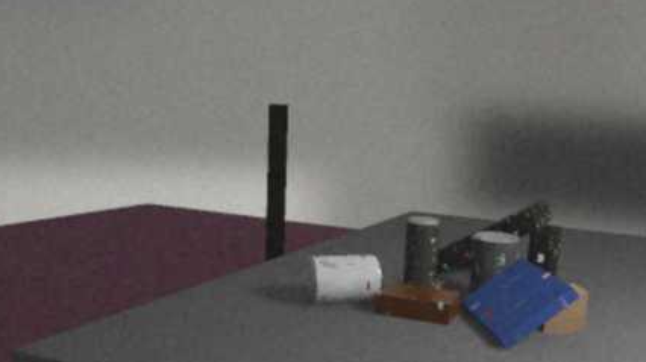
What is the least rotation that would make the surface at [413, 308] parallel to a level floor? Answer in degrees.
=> 89
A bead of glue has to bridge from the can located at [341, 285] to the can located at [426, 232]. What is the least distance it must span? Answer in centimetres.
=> 4.7
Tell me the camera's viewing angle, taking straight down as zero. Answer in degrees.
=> 84
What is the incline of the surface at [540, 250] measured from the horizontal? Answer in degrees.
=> 90
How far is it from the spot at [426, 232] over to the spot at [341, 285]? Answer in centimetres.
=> 15.7
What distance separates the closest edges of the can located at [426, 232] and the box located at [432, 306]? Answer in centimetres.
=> 0.9
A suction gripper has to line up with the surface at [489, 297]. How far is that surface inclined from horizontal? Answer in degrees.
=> 37
